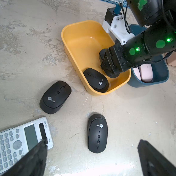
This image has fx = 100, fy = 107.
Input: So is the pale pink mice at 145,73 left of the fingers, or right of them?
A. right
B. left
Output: A
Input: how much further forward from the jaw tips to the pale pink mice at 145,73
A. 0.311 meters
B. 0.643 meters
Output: A
